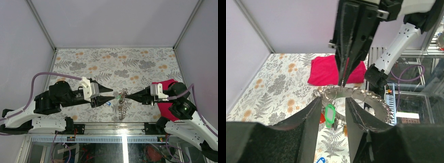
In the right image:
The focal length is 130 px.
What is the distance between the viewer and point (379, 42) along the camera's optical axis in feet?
2.646

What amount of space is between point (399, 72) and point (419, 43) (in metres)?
0.213

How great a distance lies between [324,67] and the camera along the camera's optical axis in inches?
30.30

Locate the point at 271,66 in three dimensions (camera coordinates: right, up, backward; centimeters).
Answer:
(-43.2, 11.2, -88.4)

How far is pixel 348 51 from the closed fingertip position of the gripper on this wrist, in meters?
0.092

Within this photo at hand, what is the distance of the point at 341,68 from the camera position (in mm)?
208

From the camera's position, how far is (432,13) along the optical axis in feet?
1.366

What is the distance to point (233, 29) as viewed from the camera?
731 mm

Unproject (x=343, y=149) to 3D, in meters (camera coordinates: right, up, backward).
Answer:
(0.027, -0.255, -0.507)

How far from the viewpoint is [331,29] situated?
0.779m

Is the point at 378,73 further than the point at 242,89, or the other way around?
the point at 242,89

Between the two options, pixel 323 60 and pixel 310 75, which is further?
pixel 323 60

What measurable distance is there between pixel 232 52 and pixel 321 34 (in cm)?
51.6

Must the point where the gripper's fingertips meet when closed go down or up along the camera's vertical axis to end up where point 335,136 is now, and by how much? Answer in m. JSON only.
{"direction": "down", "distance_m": 0.202}

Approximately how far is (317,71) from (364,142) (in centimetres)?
71.2

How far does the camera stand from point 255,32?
2.863 feet

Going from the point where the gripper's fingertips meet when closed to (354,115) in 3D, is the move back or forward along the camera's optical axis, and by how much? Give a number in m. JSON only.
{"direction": "back", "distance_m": 0.056}

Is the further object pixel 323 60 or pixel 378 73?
pixel 323 60

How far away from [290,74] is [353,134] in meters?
0.774

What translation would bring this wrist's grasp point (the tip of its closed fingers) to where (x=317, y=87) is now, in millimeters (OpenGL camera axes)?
(-93, -4, -560)

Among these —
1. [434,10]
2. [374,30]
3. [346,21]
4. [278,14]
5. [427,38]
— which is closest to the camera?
[346,21]

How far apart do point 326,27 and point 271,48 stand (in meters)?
0.481

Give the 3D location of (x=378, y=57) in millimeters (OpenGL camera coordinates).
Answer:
(245, 152, -766)

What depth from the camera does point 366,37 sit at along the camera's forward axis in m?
0.202

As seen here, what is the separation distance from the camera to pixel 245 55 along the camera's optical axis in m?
0.816

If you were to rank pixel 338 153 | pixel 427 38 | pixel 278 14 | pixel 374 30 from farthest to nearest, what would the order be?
1. pixel 278 14
2. pixel 427 38
3. pixel 338 153
4. pixel 374 30

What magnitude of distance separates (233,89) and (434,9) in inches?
39.36
